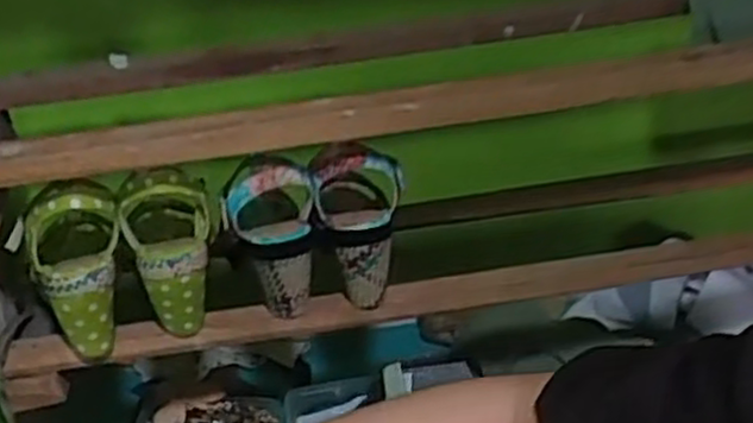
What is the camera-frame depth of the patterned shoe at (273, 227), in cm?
79.8
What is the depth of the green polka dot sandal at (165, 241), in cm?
77.7
